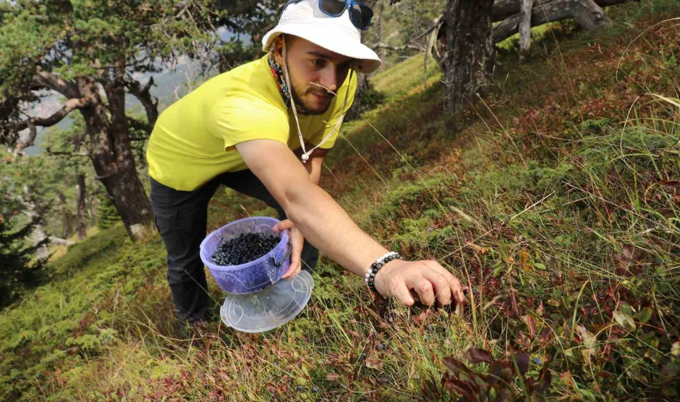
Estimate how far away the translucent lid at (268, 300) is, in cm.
114.3
